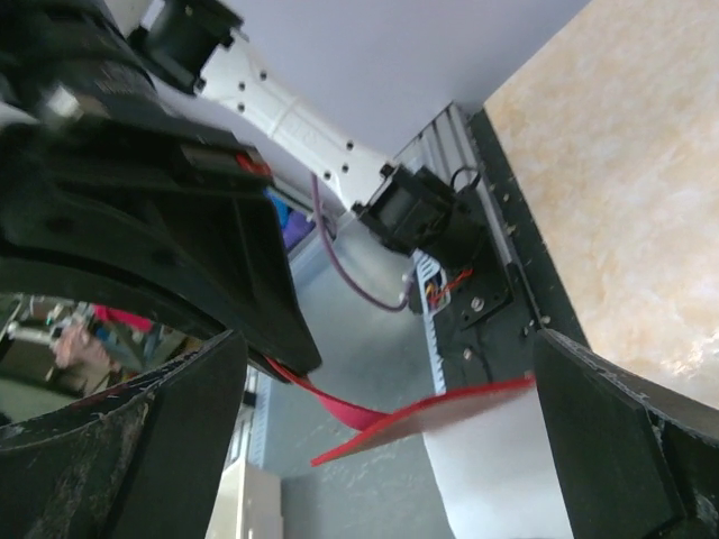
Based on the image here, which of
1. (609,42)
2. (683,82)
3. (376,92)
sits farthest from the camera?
(376,92)

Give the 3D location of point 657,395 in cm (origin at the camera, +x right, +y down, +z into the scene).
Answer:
(5.8, 2.5, 8.9)

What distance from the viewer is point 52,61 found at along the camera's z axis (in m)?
0.175

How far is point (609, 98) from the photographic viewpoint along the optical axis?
19.43 inches

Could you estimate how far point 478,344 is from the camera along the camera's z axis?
482mm

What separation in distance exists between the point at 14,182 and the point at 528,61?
0.650m

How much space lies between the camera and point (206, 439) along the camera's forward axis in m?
0.119

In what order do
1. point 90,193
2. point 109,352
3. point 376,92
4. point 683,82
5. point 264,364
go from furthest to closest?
point 109,352 → point 376,92 → point 683,82 → point 264,364 → point 90,193

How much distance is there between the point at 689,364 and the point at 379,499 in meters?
0.323

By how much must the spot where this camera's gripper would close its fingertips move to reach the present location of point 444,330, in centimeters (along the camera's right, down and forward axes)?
(8.5, 4.6, 38.2)

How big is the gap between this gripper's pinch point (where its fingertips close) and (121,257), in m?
0.091

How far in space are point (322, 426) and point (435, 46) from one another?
55.1 centimetres

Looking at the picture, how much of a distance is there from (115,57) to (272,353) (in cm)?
12.6

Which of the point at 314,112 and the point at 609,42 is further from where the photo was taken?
the point at 609,42

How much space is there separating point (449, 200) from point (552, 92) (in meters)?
0.221

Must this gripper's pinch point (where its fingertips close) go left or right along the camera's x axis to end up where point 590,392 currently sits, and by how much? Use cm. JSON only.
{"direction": "right", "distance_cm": 4.1}

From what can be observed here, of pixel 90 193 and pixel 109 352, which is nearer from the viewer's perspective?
pixel 90 193

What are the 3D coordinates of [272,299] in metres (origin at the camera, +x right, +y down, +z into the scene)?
(-0.036, 0.013, 0.211)

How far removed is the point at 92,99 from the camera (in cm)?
14.5

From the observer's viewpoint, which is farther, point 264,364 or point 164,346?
point 164,346

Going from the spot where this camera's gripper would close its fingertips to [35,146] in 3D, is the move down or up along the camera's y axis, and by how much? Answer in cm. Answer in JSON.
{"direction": "up", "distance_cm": 5.6}

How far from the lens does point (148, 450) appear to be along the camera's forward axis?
0.304ft

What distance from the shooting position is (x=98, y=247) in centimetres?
15.8

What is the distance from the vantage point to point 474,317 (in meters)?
0.499

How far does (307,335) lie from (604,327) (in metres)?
0.283

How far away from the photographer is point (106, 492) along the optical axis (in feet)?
0.261

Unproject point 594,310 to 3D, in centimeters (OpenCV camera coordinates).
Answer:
(20.2, 3.5, 39.9)
